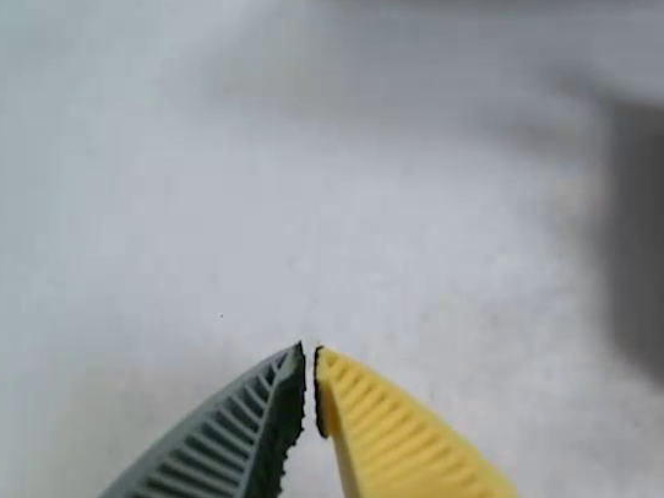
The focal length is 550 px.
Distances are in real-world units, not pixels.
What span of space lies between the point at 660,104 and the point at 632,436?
16.4 centimetres

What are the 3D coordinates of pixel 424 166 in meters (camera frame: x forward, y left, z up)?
(0.259, -0.043, 0.039)

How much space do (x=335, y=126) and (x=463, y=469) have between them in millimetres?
218

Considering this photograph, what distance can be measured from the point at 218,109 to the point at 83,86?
0.308ft

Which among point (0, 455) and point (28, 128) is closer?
point (0, 455)

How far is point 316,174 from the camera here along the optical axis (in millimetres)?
266

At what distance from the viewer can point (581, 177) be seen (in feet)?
0.792

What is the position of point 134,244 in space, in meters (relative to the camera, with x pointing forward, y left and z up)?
(0.255, 0.090, 0.002)

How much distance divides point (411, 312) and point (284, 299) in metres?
0.051

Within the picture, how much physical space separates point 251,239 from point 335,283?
0.151 feet

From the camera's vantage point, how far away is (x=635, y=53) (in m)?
0.283

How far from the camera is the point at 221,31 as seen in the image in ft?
1.157

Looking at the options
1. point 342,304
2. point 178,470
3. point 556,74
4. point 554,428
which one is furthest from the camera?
point 556,74

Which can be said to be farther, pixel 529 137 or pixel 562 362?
pixel 529 137

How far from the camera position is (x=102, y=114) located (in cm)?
31.7

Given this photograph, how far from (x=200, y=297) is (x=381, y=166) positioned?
0.339ft

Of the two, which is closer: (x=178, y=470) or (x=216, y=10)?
(x=178, y=470)

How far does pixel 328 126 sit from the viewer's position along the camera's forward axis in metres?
0.285

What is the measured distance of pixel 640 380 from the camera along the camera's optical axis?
185 millimetres

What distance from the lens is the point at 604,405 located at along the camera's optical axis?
182mm

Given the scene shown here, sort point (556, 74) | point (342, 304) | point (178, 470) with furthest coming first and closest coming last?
point (556, 74) → point (342, 304) → point (178, 470)

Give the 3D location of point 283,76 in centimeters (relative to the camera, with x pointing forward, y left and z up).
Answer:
(31.6, 2.7, 9.8)

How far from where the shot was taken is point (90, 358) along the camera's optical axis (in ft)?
0.726
